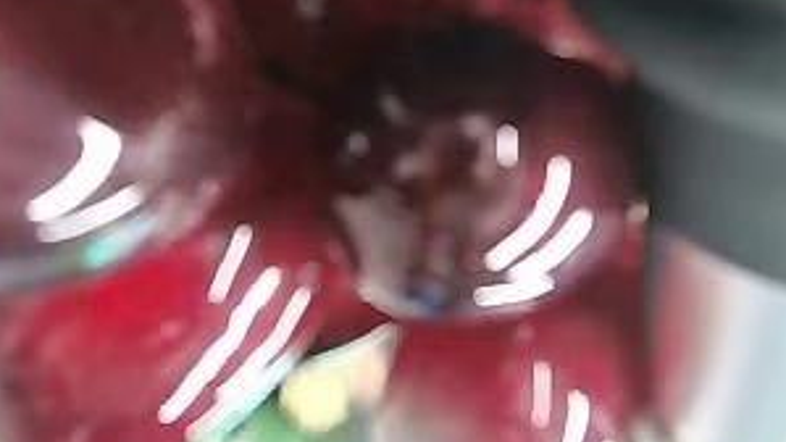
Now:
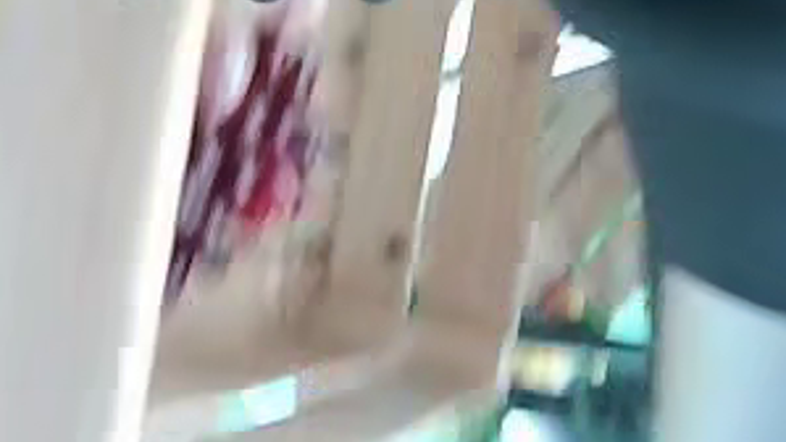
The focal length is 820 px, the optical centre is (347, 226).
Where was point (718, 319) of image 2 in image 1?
on the gripper
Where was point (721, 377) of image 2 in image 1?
on the gripper
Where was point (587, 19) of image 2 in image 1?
on the gripper
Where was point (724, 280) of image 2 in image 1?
on the gripper
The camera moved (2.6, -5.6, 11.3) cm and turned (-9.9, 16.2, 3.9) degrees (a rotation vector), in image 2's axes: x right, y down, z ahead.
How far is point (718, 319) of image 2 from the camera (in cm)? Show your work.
Same point in image 1: it moves with the camera, so can't triangulate
Estimated depth ~ 7.3 cm
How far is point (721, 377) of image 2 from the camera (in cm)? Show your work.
Same point in image 1: it moves with the camera, so can't triangulate
Estimated depth ~ 7.6 cm
